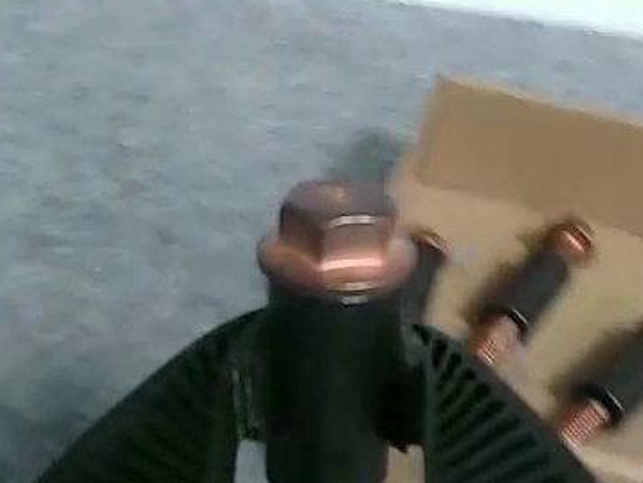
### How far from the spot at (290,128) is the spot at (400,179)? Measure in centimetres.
Approximately 10.8 centimetres.

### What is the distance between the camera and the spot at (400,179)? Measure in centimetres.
25.0 centimetres or so.

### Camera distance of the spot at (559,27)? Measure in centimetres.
The spot at (559,27) sits about 43.9 centimetres away.

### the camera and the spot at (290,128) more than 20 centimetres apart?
Yes.

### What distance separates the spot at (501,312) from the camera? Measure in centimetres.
The spot at (501,312) sits about 26.1 centimetres away.

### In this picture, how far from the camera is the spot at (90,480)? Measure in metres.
That's 0.091 metres.

